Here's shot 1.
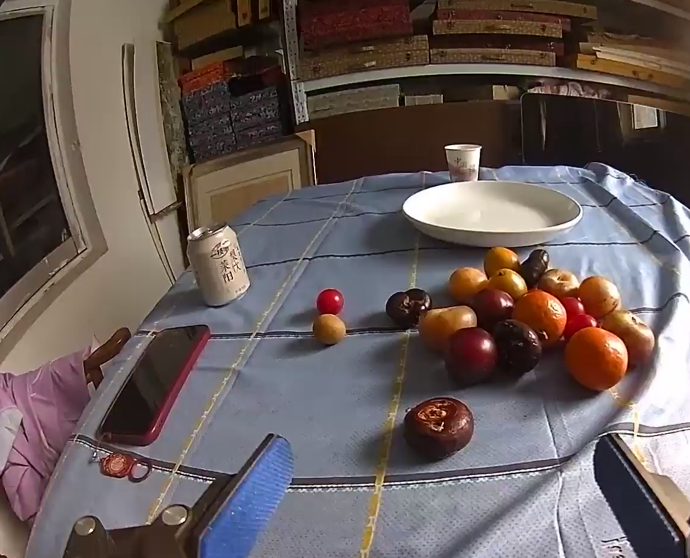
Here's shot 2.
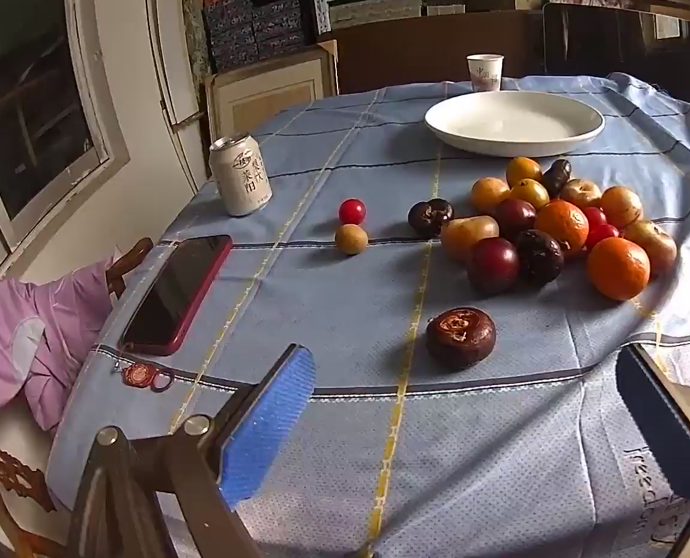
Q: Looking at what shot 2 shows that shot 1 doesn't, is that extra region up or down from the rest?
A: down
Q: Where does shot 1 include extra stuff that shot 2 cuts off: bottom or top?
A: top
